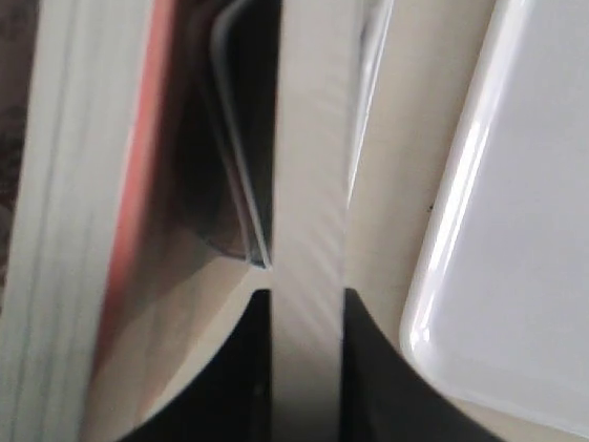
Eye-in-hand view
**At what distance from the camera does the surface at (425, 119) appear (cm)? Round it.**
Close to 27 cm.

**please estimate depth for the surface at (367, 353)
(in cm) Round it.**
Its depth is about 9 cm.

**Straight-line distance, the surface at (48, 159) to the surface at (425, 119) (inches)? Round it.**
They're about 9 in apart.

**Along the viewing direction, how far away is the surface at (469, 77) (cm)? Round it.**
Its depth is about 27 cm.

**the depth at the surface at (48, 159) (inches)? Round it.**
I'd say 3 in.

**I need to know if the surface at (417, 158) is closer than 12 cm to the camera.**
No.

